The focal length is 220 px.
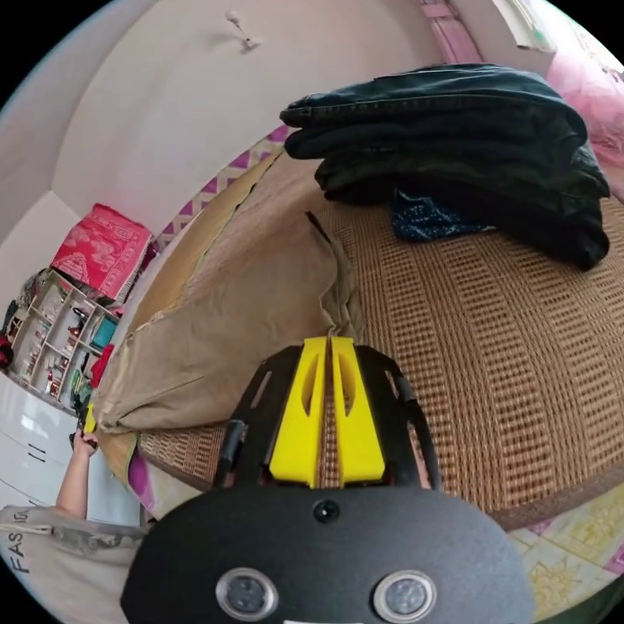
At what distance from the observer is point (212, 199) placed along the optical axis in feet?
7.885

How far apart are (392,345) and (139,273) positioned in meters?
3.727

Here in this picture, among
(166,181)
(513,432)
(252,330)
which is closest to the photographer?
(513,432)

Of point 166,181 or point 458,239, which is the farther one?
point 166,181

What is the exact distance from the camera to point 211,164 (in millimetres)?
2069

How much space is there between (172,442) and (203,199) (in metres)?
2.831

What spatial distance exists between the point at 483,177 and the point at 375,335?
25.6cm

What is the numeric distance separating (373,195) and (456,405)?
37.4cm

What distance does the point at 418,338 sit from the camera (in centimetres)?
22.8

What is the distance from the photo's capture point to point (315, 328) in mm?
311

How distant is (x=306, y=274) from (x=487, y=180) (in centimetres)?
31.6

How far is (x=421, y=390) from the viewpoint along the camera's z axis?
0.637ft

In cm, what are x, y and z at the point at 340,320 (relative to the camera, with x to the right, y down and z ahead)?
(3.8, 1.1, 29.5)

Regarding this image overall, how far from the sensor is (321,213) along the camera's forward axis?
0.526m

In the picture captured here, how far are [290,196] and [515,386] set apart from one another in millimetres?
816

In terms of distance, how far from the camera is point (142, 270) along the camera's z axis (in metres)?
2.807

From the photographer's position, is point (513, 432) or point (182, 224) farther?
point (182, 224)

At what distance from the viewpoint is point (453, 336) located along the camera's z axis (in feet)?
0.673

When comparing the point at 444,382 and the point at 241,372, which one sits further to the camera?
the point at 241,372

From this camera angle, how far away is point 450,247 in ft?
0.886

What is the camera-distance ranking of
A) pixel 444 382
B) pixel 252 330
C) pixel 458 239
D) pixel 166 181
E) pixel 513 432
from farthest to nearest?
pixel 166 181 > pixel 252 330 > pixel 458 239 > pixel 444 382 > pixel 513 432

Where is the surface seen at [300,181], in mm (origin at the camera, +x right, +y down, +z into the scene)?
(-52, -513, 801)

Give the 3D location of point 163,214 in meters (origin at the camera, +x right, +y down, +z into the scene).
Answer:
(-2.056, -1.390, 2.584)
